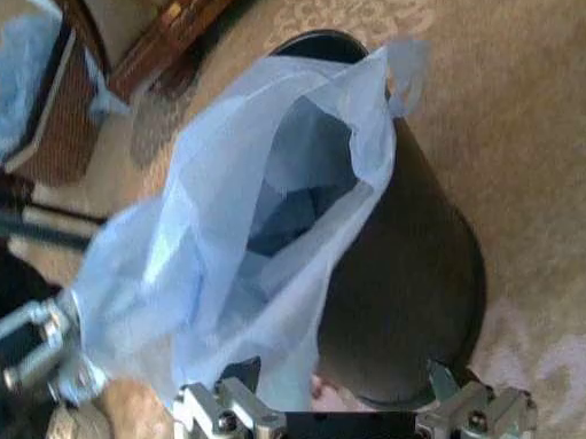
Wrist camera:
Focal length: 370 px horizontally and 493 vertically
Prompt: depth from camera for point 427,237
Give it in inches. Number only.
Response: 12.4

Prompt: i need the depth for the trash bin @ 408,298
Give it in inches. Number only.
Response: 12.4

